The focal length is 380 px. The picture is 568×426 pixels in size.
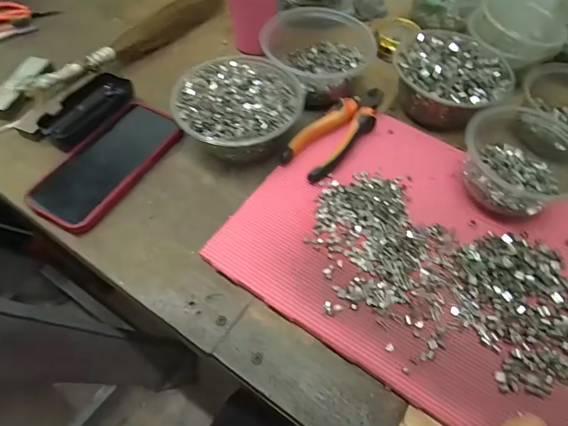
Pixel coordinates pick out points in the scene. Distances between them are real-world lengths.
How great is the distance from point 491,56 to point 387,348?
372 mm

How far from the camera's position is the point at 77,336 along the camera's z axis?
65.7cm

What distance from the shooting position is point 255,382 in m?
0.31

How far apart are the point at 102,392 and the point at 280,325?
646 millimetres

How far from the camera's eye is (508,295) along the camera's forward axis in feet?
1.07

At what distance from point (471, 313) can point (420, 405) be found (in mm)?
89

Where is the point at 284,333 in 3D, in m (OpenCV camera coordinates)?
(0.001, 0.105, 0.332)

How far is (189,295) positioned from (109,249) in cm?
9.5

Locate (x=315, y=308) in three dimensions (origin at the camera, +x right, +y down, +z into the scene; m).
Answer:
(0.028, 0.082, 0.326)

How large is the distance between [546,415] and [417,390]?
97 mm

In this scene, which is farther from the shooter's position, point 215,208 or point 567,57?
point 567,57

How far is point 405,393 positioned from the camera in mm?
295

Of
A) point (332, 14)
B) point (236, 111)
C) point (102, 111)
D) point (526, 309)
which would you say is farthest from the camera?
point (332, 14)

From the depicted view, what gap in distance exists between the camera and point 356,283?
0.34 meters

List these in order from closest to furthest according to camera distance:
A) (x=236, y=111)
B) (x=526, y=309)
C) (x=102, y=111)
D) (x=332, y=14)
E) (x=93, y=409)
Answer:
(x=526, y=309), (x=236, y=111), (x=102, y=111), (x=332, y=14), (x=93, y=409)

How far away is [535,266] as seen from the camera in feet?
1.10

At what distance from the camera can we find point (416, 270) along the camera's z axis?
13.49 inches

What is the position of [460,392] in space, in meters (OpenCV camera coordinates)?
(0.139, 0.141, 0.291)

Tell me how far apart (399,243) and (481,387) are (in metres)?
0.13

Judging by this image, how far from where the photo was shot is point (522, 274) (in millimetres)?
333

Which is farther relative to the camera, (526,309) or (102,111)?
(102,111)

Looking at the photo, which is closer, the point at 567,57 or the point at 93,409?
the point at 567,57

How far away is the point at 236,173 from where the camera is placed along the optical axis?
0.43 metres
